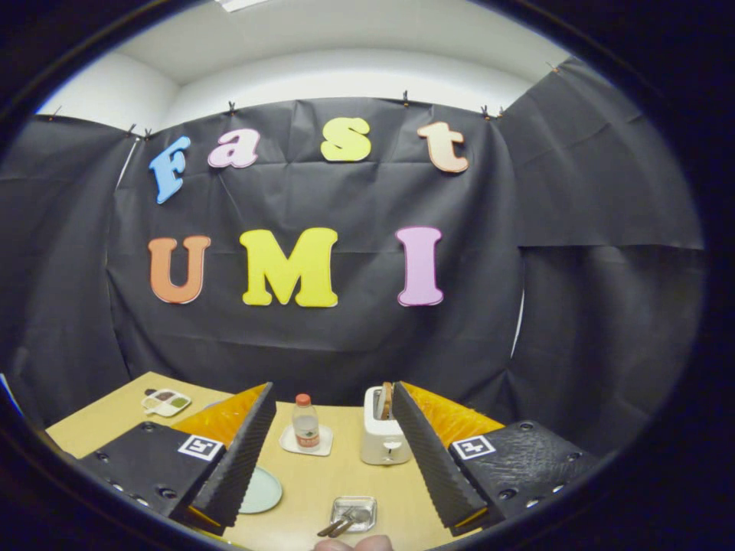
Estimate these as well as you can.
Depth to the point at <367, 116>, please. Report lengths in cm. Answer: 83.1 centimetres
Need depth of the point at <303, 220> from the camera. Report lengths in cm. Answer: 80.6 centimetres
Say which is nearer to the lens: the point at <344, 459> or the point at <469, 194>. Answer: The point at <344, 459>
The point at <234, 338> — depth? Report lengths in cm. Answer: 77.7 centimetres
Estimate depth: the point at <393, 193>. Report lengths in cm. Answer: 82.6 centimetres
